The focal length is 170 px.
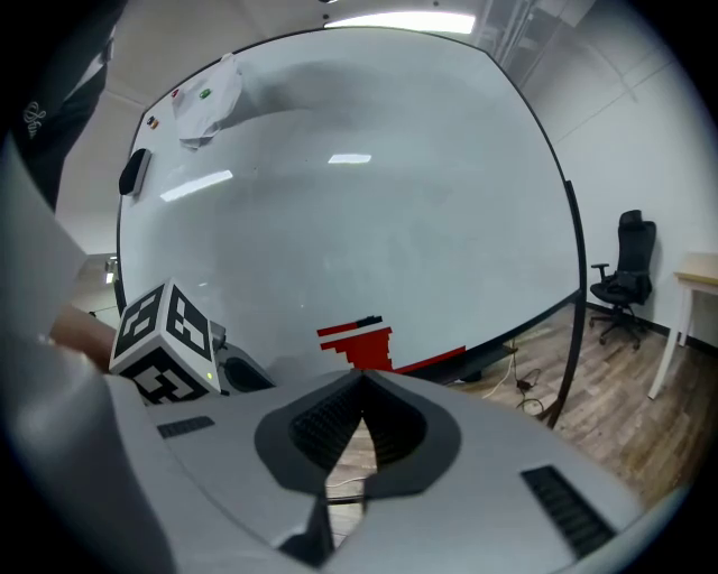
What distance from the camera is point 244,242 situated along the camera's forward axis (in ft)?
0.701

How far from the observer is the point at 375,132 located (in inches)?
8.40

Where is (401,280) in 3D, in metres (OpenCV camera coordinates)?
(0.054, -0.009, 0.236)

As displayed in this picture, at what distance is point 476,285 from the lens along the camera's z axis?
24.7 centimetres

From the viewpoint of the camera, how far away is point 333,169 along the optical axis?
0.215 meters

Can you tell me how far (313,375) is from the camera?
0.238m

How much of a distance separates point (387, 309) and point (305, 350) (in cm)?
13.4

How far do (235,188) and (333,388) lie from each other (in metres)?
0.303

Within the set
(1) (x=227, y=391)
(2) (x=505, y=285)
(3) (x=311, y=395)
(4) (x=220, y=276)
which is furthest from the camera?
(2) (x=505, y=285)

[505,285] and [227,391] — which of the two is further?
[505,285]

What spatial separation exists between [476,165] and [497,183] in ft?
0.178

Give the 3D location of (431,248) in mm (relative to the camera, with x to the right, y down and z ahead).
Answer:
(100, -57, 236)

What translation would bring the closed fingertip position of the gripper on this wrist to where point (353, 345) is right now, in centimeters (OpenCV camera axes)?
(-0.7, 3.3, 13.2)

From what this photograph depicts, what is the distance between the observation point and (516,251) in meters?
0.250

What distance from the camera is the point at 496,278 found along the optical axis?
25.0cm

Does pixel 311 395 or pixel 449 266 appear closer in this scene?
pixel 311 395

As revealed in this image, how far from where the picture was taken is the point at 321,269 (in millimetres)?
226

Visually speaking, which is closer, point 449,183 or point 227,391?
point 227,391

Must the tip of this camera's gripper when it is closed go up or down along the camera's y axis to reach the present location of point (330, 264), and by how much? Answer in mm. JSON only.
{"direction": "up", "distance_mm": 84}

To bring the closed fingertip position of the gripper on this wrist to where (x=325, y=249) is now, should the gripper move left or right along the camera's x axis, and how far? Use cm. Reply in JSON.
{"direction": "left", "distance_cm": 4.4}

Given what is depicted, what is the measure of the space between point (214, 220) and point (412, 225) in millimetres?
306

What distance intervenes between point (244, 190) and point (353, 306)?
0.246 meters

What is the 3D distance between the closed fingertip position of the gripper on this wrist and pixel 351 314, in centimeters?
12.9

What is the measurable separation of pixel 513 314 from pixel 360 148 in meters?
0.396

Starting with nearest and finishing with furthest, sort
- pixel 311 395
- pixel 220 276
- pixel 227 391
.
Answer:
1. pixel 311 395
2. pixel 227 391
3. pixel 220 276

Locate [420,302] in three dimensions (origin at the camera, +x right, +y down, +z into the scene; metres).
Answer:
(0.084, 0.022, 0.241)

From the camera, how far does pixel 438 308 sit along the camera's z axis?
245mm
